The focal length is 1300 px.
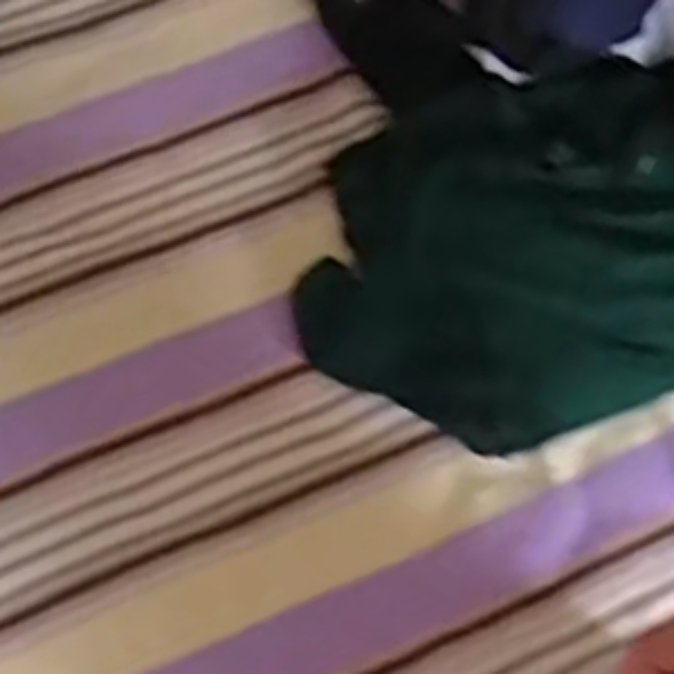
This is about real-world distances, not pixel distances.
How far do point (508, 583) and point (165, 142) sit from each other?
0.478 m

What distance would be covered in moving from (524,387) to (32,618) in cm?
41.2

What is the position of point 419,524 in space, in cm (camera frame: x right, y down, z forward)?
(6.4, 14.6, 100.8)

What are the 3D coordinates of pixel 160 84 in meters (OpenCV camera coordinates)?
(-0.155, -0.219, 1.182)

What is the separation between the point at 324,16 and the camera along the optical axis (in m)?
1.218

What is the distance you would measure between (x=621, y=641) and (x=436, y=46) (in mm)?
520

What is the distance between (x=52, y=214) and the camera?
1117 mm

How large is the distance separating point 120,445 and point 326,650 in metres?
0.226

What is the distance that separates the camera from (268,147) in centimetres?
113.8

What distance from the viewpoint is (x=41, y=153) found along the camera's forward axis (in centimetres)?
116.1

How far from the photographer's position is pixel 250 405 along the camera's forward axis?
1027 millimetres

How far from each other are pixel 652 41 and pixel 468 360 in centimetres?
31.7

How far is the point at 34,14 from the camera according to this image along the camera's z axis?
48.20 inches

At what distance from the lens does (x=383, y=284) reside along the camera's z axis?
1029 millimetres

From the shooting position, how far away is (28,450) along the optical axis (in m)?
1.007

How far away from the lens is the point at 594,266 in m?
1.033

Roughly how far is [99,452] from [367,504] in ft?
0.690

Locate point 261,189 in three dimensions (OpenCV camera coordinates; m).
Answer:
(-0.063, -0.121, 1.119)
